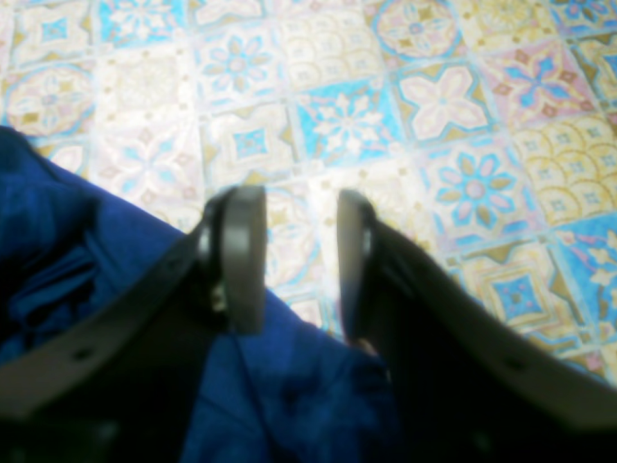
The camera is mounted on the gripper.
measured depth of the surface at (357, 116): 0.317 m.
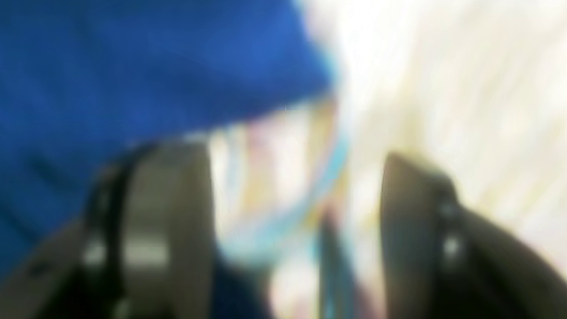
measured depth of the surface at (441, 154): 0.199 m.
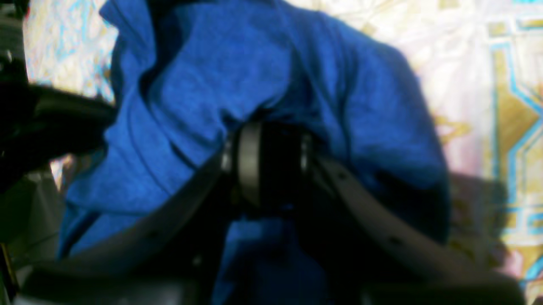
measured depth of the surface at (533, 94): 0.084 m.
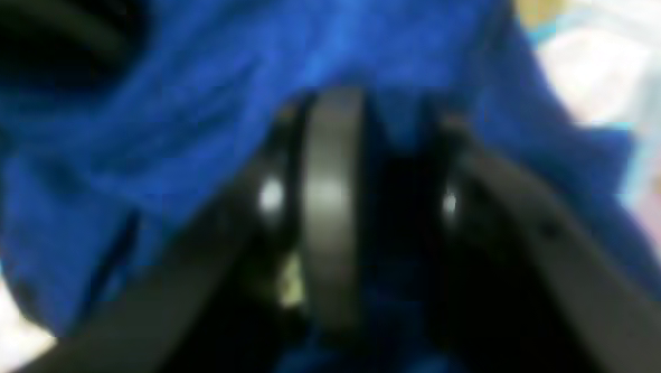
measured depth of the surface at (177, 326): 0.068 m.
